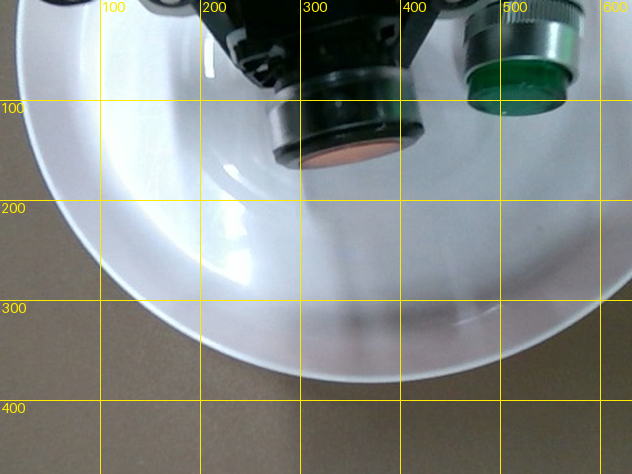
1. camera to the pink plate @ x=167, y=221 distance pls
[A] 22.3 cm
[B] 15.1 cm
B
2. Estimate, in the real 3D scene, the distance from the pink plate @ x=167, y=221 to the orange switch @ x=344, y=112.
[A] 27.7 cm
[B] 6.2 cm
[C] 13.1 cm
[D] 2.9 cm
B
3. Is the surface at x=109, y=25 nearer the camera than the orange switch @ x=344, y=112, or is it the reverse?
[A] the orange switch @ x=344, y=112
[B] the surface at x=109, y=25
A
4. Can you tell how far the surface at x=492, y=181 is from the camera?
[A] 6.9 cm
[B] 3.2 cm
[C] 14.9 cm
C
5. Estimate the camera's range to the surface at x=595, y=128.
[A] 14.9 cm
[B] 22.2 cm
A
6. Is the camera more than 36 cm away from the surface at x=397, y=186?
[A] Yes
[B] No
B
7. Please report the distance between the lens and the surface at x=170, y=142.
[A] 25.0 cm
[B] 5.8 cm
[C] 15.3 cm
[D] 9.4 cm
C
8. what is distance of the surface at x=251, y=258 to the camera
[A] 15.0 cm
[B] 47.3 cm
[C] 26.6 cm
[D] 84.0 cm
A
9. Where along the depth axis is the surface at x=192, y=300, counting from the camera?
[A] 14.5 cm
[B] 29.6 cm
A
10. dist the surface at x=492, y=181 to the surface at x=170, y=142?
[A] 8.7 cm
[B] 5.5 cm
A
